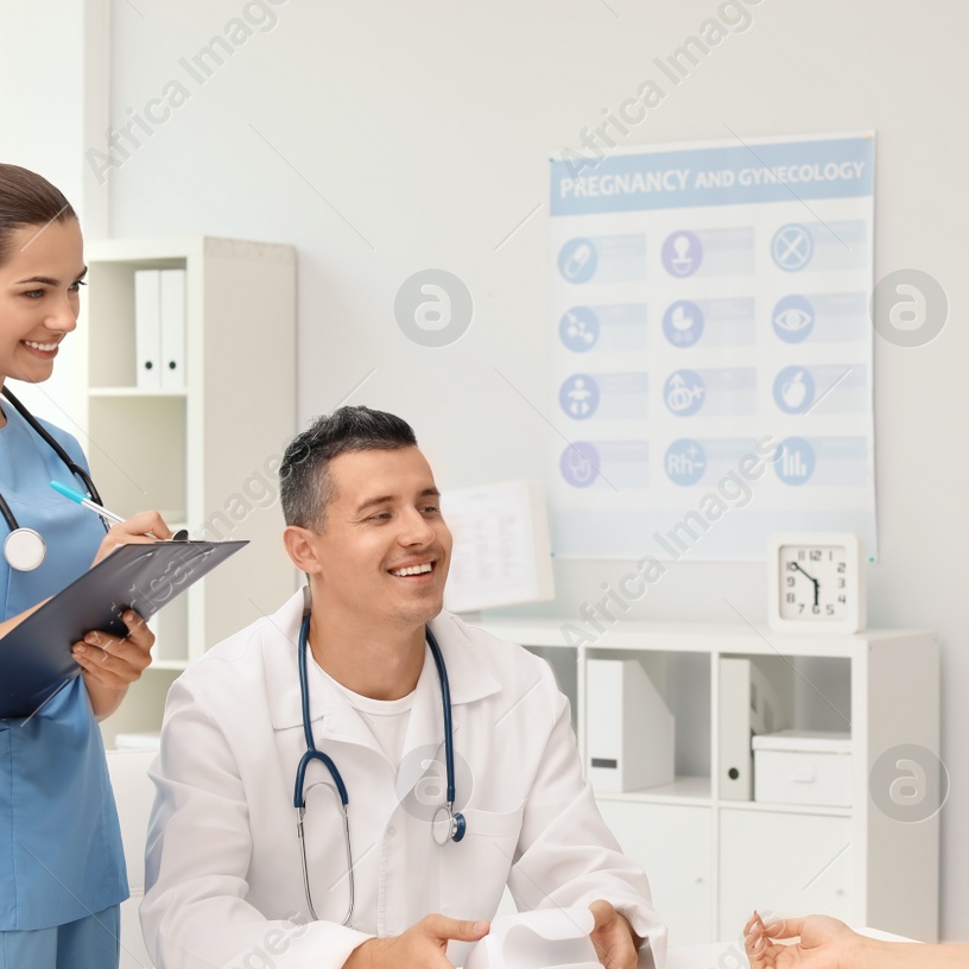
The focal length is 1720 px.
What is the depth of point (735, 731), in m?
4.094
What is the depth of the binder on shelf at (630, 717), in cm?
419.5
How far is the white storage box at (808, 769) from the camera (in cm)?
402.0
